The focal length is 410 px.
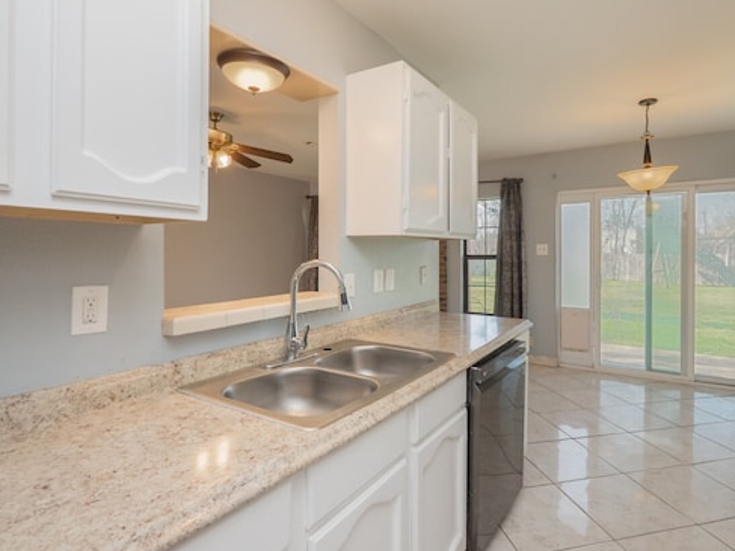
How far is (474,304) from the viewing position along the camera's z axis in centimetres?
539

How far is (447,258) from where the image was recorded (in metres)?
5.52

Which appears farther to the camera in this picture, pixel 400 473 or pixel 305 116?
pixel 305 116

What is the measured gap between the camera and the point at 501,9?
1.90 metres

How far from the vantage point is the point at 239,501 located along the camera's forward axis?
0.79m

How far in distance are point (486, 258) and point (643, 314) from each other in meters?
1.87

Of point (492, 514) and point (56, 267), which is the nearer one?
point (56, 267)

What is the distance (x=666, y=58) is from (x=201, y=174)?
278cm

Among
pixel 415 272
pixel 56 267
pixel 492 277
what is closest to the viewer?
pixel 56 267

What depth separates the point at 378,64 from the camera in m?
2.23

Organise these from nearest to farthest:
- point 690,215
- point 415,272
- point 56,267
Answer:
point 56,267 → point 415,272 → point 690,215

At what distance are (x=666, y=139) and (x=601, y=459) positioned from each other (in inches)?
131

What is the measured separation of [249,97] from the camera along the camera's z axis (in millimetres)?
3081

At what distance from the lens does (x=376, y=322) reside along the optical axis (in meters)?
2.27

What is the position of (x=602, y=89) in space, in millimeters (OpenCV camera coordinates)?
(1738, -1368, 2785)

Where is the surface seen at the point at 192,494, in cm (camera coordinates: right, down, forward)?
(-30, 38, 78)

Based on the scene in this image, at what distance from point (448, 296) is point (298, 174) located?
9.16ft

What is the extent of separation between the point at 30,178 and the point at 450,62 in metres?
2.36

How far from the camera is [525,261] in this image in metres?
4.78

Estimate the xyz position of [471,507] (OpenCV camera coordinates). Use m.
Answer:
(0.45, 0.97, 1.75)

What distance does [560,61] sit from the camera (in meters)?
2.39

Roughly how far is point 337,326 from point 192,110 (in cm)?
120

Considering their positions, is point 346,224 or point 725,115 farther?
point 725,115
